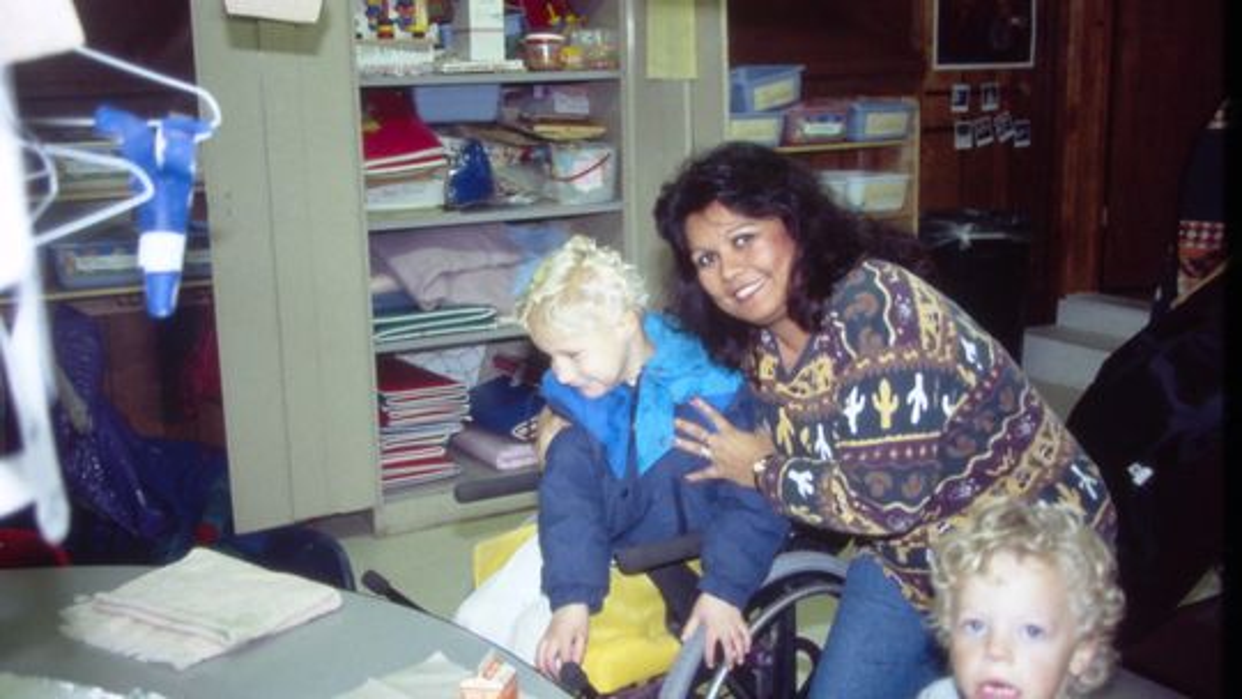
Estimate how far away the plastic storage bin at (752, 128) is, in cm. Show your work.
Edge pixels: (728, 124), (783, 129)
Physical size ≈ 15.1 cm
Size in the image = √((783 - 728)² + (129 - 124)²) = 55 px
Focal length ≈ 1230 px
Distance from the camera = focal length · physical size / size in the image = 1230 · 15.1 / 55 = 337.7 cm
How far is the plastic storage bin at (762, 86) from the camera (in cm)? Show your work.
Edge pixels: (729, 88), (802, 87)
Physical size ≈ 20.0 cm
Size in the image = √((802 - 729)² + (88 - 87)²) = 73 px
Distance from the camera = focal length · physical size / size in the image = 1230 · 20.0 / 73 = 337.0 cm
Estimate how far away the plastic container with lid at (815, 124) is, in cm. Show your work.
Edge pixels: (784, 123), (848, 119)
Physical size ≈ 18.1 cm
Size in the image = √((848 - 784)² + (123 - 119)²) = 64 px
Distance from the camera = focal length · physical size / size in the image = 1230 · 18.1 / 64 = 347.9 cm
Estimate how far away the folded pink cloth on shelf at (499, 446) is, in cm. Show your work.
Edge pixels: (451, 439), (537, 463)
Physical size ≈ 23.2 cm
Size in the image = √((537 - 451)² + (463 - 439)²) = 89 px
Distance from the camera = focal length · physical size / size in the image = 1230 · 23.2 / 89 = 320.6 cm
